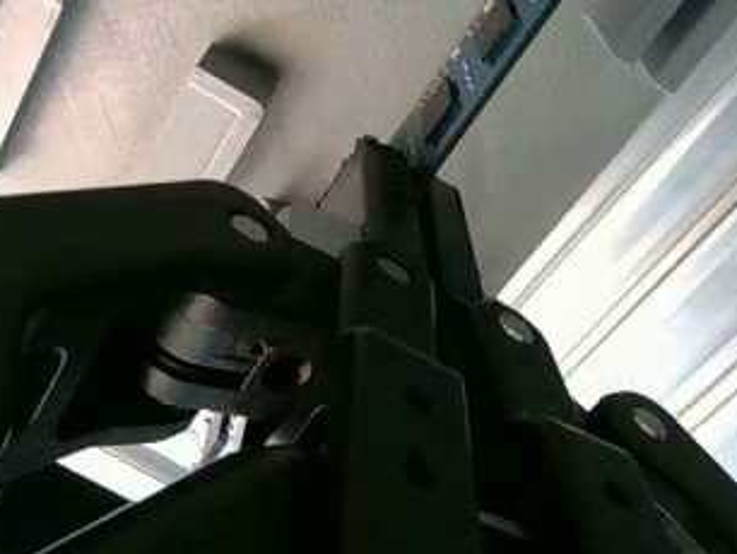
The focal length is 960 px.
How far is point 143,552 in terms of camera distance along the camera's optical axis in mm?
73

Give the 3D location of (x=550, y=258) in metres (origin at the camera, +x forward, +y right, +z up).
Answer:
(0.237, 0.044, 0.004)

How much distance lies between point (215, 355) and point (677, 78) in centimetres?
11.3

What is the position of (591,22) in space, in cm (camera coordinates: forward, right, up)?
(20.2, 4.7, 5.3)

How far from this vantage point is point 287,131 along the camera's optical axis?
0.22 m

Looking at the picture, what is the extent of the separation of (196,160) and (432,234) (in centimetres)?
8.0

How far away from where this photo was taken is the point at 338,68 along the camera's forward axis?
211mm

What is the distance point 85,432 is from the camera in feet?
0.35

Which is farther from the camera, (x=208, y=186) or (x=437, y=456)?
(x=208, y=186)

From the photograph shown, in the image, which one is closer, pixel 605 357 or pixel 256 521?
pixel 256 521

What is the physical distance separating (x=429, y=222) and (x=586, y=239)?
92 millimetres

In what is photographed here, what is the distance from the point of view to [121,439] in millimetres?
111

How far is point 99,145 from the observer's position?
22.2 cm

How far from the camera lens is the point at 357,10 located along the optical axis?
204 mm

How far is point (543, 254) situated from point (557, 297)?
0.044 feet

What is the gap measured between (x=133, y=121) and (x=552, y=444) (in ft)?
0.49

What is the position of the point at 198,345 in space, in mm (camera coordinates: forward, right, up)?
(113, -20, -8)

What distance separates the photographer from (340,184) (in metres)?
0.17

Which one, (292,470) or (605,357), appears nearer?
(292,470)

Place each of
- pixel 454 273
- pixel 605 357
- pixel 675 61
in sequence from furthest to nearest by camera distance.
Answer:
pixel 605 357
pixel 675 61
pixel 454 273

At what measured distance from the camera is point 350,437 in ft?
0.28

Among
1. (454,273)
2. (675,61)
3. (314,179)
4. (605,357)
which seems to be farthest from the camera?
(605,357)

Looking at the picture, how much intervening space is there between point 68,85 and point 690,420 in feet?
0.59
